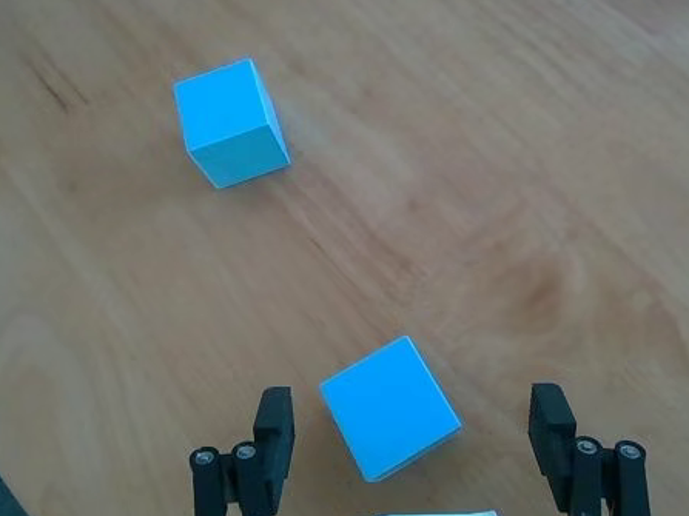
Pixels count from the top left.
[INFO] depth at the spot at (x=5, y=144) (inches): 10
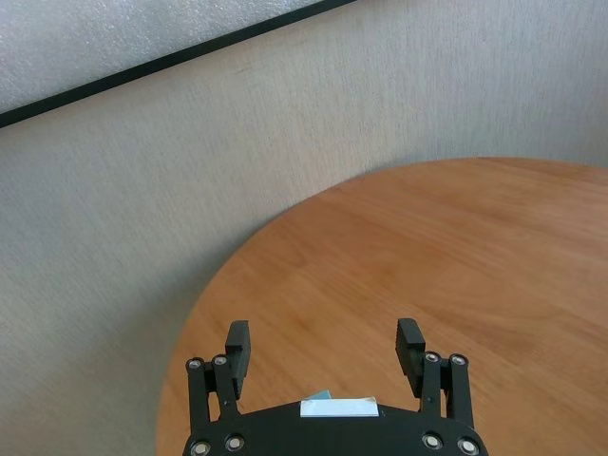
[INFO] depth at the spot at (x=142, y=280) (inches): 21
